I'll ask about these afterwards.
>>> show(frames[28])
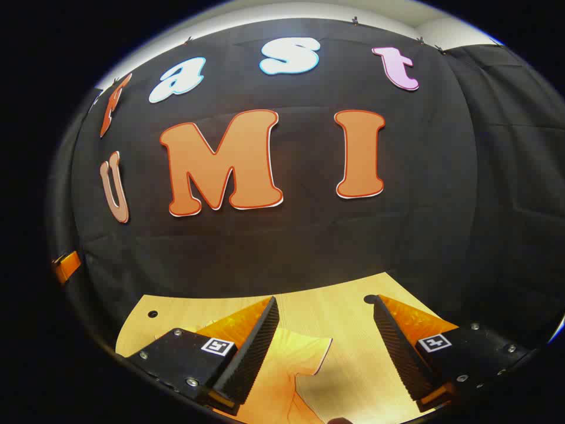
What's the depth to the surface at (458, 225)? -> 52.7 centimetres
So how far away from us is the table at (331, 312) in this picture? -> 51.1 centimetres
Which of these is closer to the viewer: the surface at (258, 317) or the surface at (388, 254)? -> The surface at (258, 317)
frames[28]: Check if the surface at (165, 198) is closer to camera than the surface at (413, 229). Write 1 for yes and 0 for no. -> 1
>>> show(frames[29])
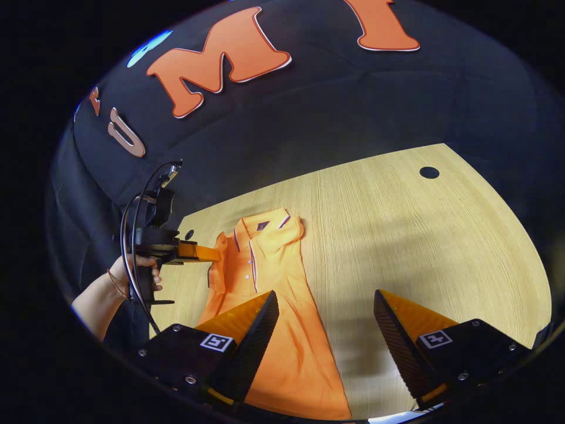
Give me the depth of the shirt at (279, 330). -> 27.9 centimetres
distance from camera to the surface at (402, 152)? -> 48.9 centimetres
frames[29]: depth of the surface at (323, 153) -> 54.6 centimetres
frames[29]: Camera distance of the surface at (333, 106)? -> 40.6 centimetres
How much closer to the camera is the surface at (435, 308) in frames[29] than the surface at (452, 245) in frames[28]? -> 36.8 centimetres
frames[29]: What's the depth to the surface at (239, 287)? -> 39.3 centimetres
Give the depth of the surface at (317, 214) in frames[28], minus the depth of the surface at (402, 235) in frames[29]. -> 27.1 centimetres
